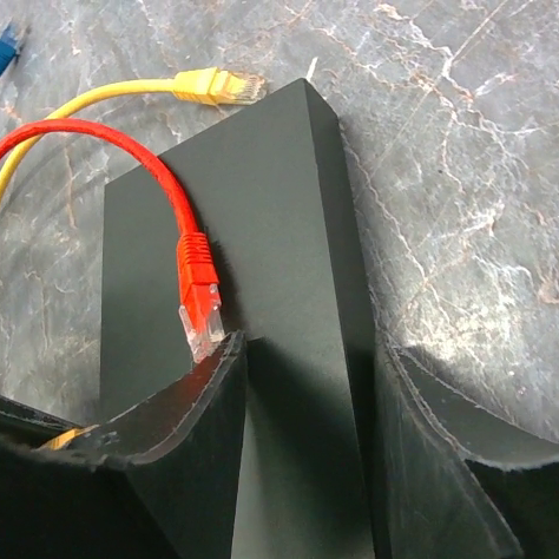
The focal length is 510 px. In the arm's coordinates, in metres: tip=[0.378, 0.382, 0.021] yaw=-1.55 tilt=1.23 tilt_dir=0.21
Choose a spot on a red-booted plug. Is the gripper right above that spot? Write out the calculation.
Red-booted plug: at (197, 271)
Where the gripper would land: (310, 343)
Gap right in the image ≈ -0.032 m
Gap up in the image ≈ 0.023 m
Image right, in the arm's axes = (cos(yaw), sin(yaw)) = (cos(-1.55), sin(-1.55)) = (0.021, -1.000)
Image up, in the arm's axes = (-sin(yaw), cos(yaw)) = (1.000, 0.021)
Move = gap right × image right + gap up × image up = -0.032 × (0.021, -1.000) + 0.023 × (1.000, 0.021) = (0.022, 0.032) m
Goal = tip + move = (0.378, 0.382) + (0.022, 0.032) = (0.400, 0.414) m
Length of the move = √(0.022² + 0.032²) = 0.039 m
Lined up (within 0.02 m)? 0.039 ≥ 0.02, so no
